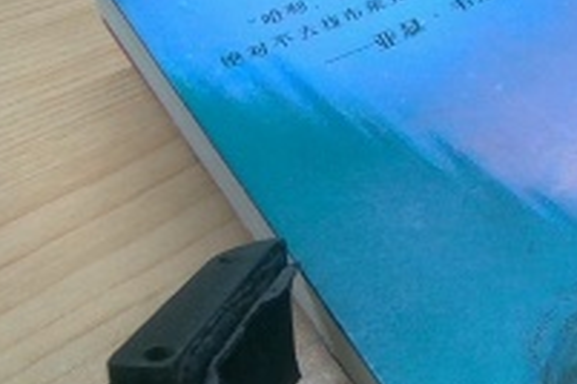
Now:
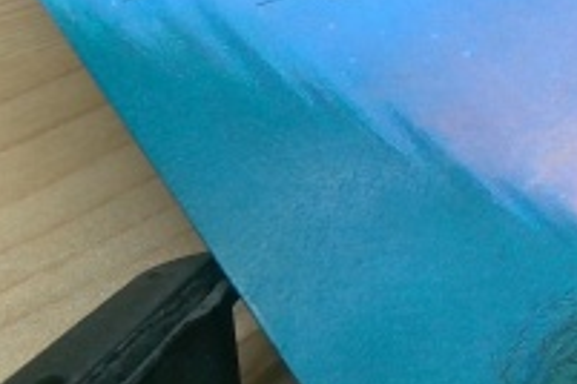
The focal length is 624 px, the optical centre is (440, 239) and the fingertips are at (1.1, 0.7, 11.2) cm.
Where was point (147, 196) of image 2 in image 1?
[223, 237]
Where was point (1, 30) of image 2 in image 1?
[116, 115]
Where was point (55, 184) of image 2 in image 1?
[152, 232]
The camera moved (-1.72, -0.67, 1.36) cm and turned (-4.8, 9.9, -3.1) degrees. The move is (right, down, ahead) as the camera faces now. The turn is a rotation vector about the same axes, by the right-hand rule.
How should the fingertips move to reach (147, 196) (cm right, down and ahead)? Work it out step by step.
In image 1: (223, 237)
Lens distortion: small
Without the rotation = (223, 237) rotated by (4.8, -9.9, 3.1) degrees = (94, 166)
Disparity in x = 94 - 147 = -53 px
Pixels from centre = 94 - 440 = -346 px
Depth = (focal length * move right - pixels from centre * move ahead) / disparity = (624 * (-1.72) - (-346) * 1.36) / (-53) = (-1073.28 - (-470.56)) / (-53) = -602.72 / (-53) = 11.4 cm
Right of the camera = (x - centre x) * depth / focal length = (147 - 440) * 11.4 / 624 = -5.4 cm
Down from the camera = (y - centre y) * depth / focal length = (196 - 239) * 11.4 / 624 = -0.8 cm
From the fingertips = (right, down, depth) - fingertips = (-5.4, -0.8, 11.4) - (1.1, 0.7, 11.2) = (-6.5, -1.5, 0.2) cm
Would the fingertips close on that exact spot? no
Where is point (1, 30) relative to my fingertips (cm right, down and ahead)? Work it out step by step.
In image 1: (116, 115)
Lens distortion: small, but there's too little parallax to triangulate reliably
Estimated depth: about 12.9 cm
Right of the camera = (x - centre x) * depth / focal length = (1 - 440) * 12.9 / 624 = -9.1 cm
Down from the camera = (y - centre y) * depth / focal length = (30 - 239) * 12.9 / 624 = -4.3 cm
From the fingertips = (right, down, depth) - fingertips = (-9.1, -4.3, 12.9) - (1.1, 0.7, 11.2) = (-10.2, -5.0, 1.7) cm
Would the fingertips close on that exact spot? no
